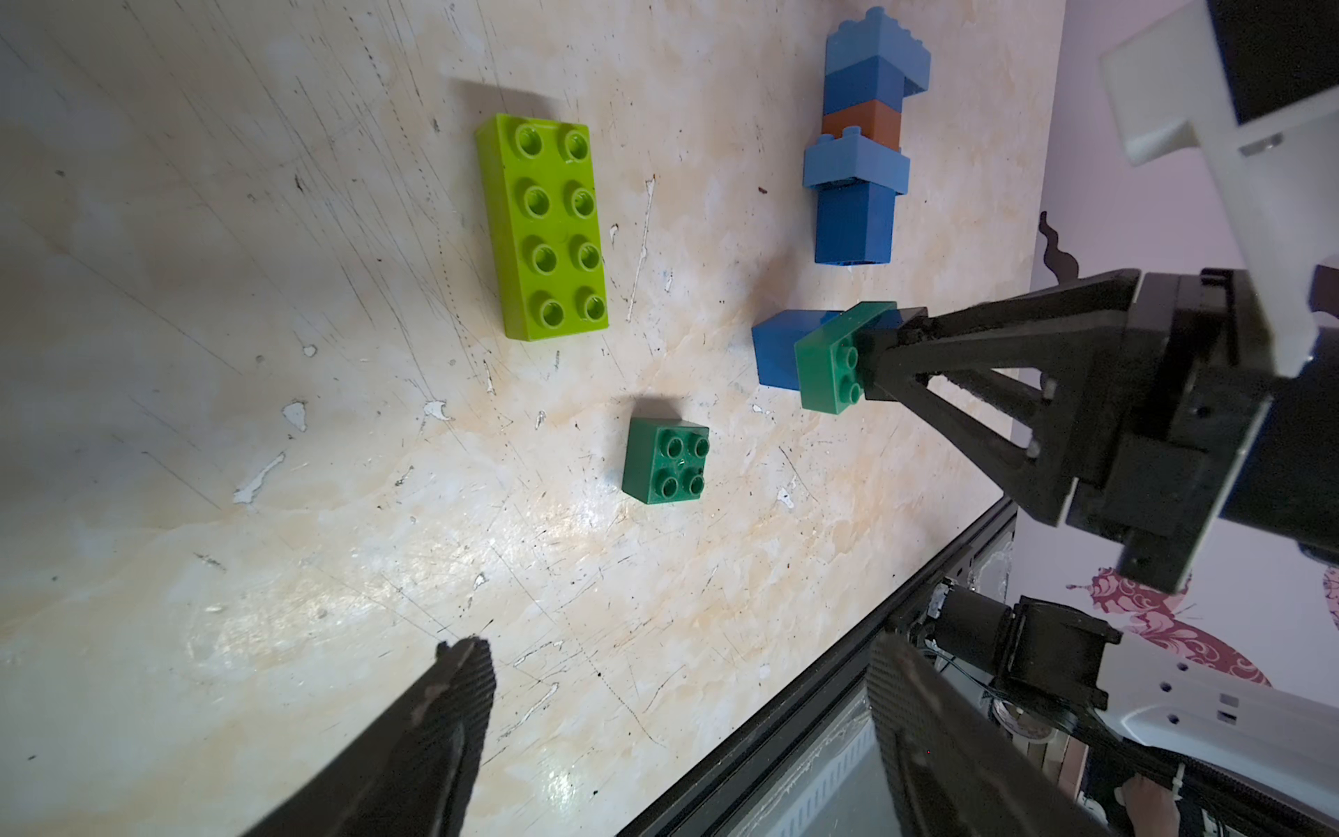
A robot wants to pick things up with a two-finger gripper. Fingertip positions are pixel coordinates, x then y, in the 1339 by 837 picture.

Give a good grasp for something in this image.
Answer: [[460, 239], [605, 236]]

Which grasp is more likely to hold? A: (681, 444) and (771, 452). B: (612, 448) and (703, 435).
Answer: B

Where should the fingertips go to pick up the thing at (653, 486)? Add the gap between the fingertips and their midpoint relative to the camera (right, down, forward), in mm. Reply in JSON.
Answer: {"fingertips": [[653, 525], [676, 388]], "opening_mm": 60, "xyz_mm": [-4, 23, 215]}

